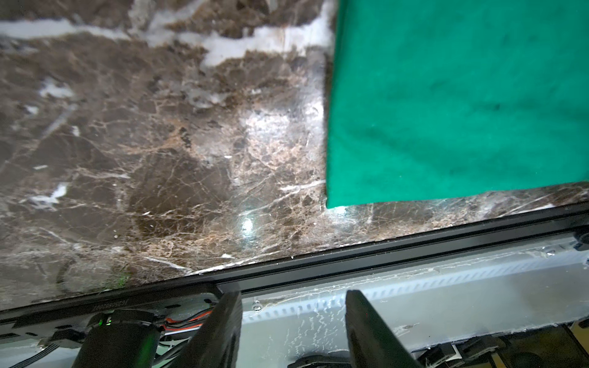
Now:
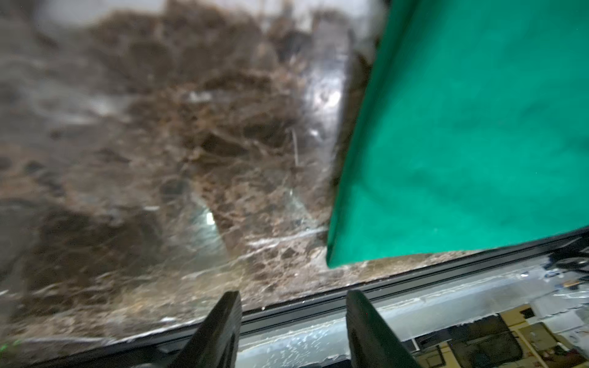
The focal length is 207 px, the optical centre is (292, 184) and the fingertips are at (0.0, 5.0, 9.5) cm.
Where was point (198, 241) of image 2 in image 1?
[250, 183]
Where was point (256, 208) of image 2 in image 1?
[284, 160]
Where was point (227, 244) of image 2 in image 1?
[267, 187]
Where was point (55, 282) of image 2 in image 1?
[172, 208]
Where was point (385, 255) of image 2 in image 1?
[369, 201]
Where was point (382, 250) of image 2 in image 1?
[364, 194]
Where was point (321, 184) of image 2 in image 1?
[322, 142]
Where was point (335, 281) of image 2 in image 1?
[347, 236]
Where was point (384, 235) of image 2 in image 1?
[362, 180]
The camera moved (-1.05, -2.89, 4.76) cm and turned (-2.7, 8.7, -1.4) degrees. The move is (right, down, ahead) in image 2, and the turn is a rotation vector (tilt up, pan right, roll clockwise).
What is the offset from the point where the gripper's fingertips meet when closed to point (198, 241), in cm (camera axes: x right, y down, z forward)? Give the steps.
Match in image 1: (250, 183)
Lens distortion: small
With the camera's turn undone = (250, 183) rotated by (2.7, -8.7, 1.4) degrees = (216, 171)
Disparity in y = 171 - 241 = -70 px
Pixels from centre = 171 - 184 = -13 px
Depth = (focal length × move down - pixels from centre × move ahead) / disparity = (207 × (-2.89) - (-13) × 4.76) / (-70) = (-598.23 - (-61.88)) / (-70) = -536.35 / (-70) = 7.7 cm
Right of the camera = (x - centre x) × depth / focal length = (198 - 292) × 7.7 / 207 = -3.5 cm
Down from the camera = (y - centre y) × depth / focal length = (241 - 184) × 7.7 / 207 = 2.1 cm
Offset = (right, down, depth) - fingertips = (-3.5, 2.1, 7.7) - (0.0, 5.0, 9.5) = (-3.5, -2.9, -1.8) cm
Would the fingertips close on that exact spot? no
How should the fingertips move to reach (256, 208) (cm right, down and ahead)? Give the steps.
Match in image 1: (284, 160)
Lens distortion: small
With the camera's turn undone = (284, 160) rotated by (2.7, -8.7, 1.4) degrees = (253, 149)
Disparity in y = 149 - 208 = -59 px
Pixels from centre = 149 - 184 = -35 px
Depth = (focal length × move down - pixels from centre × move ahead) / disparity = (207 × (-2.89) - (-35) × 4.76) / (-59) = (-598.23 - (-166.6)) / (-59) = -431.63 / (-59) = 7.3 cm
Right of the camera = (x - centre x) × depth / focal length = (256 - 292) × 7.3 / 207 = -1.3 cm
Down from the camera = (y - centre y) × depth / focal length = (208 - 184) × 7.3 / 207 = 0.8 cm
Offset = (right, down, depth) - fingertips = (-1.3, 0.8, 7.3) - (0.0, 5.0, 9.5) = (-1.3, -4.2, -2.2) cm
Would the fingertips close on that exact spot? no
